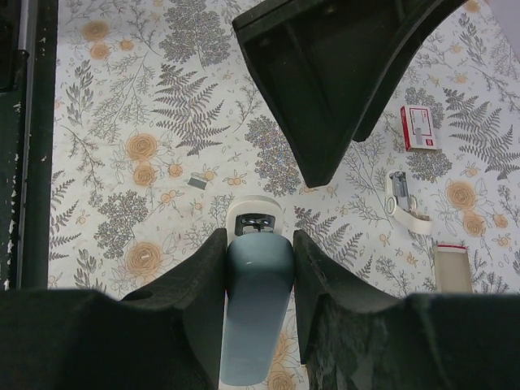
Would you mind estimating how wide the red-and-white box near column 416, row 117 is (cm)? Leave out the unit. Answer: 4
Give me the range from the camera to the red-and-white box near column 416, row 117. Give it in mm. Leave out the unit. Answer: 441
